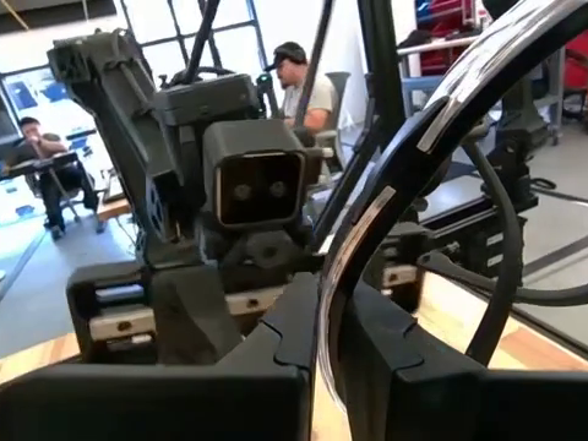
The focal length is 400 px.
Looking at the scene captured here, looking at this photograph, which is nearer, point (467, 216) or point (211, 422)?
point (211, 422)

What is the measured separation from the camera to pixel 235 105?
23.5 cm

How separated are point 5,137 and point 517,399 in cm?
437.6

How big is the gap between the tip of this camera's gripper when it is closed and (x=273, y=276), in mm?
97

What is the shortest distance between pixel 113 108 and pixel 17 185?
167.42 inches

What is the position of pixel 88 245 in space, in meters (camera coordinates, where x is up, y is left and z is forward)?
(-0.221, 1.807, 3.436)

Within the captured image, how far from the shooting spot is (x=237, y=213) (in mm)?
202

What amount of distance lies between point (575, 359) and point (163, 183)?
0.439 meters

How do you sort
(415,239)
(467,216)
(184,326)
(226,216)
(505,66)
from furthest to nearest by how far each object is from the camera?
(467,216) → (415,239) → (226,216) → (184,326) → (505,66)

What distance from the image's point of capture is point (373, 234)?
80 mm

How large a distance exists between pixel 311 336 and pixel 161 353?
0.130 meters

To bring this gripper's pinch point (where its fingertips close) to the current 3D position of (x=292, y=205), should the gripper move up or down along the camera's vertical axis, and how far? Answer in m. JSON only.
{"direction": "up", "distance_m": 0.028}

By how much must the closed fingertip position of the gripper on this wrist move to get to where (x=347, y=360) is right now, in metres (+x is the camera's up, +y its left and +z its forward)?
(-0.009, -0.003, -0.029)

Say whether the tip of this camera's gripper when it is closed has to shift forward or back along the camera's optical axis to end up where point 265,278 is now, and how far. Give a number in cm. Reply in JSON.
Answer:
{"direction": "forward", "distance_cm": 9.3}

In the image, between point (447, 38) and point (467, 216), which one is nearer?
point (467, 216)

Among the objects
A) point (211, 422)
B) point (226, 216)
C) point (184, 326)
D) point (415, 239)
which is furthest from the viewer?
point (415, 239)

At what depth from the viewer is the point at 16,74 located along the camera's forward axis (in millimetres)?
3520

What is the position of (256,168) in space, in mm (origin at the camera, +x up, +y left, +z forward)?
(25, 18, 188)

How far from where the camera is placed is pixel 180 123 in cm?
23.1

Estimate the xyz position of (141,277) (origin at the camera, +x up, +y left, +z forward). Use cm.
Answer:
(-2.7, 7.1, 18.3)

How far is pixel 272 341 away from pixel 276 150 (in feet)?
0.430

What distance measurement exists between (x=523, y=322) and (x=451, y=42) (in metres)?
3.166

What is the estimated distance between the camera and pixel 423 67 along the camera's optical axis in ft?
11.081

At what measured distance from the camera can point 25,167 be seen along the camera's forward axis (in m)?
3.456

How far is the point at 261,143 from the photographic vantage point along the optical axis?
0.616 ft

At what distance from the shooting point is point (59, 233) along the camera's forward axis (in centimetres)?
397.4

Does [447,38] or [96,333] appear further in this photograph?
[447,38]
